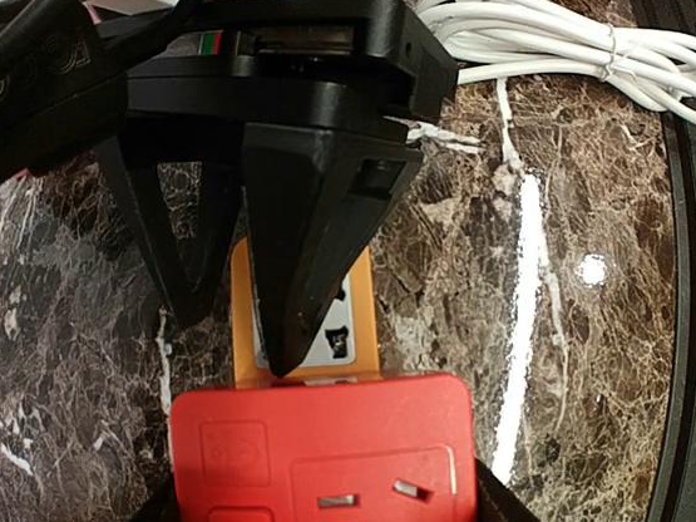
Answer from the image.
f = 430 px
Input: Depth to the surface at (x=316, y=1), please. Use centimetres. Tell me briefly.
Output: Close to 7.3 cm.
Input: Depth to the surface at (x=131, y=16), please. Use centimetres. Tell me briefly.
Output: Close to 9.0 cm.
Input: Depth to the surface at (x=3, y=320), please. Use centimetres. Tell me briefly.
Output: Close to 17.7 cm.
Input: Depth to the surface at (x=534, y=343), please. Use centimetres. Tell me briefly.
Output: Close to 16.6 cm.
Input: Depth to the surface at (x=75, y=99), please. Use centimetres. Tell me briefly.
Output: Close to 5.1 cm.
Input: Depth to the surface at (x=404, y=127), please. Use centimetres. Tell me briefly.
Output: Close to 10.8 cm.
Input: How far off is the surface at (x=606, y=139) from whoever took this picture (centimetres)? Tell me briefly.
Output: Looks like 18.6 cm.
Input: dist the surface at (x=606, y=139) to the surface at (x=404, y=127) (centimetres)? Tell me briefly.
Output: Around 14.3 cm, point to point.
